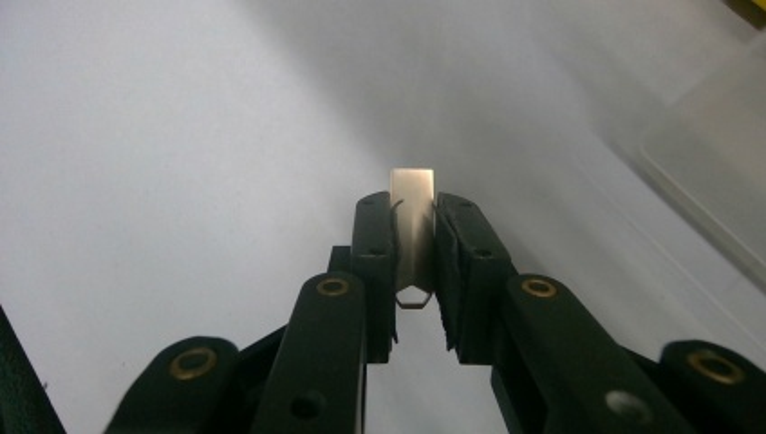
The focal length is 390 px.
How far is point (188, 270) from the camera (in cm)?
14.9
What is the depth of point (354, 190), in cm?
15.0
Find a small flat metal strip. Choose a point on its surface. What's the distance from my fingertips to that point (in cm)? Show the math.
Where the fingertips would meet: pixel (413, 239), depth ~ 11.2 cm
Small flat metal strip: pixel (412, 212), depth ~ 9.3 cm
Ahead = object depth - fingertip depth = 9.3 - 11.2 = -1.9 cm
Right of the fingertips ~ -0.2 cm
Down from the fingertips ~ -0.8 cm
Distance = sqrt(ahead**2 + right**2 + down**2) = sqrt((-1.9)**2 + (-0.2)**2 + (-0.8)**2) = 2.1 cm
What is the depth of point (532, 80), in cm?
15.4
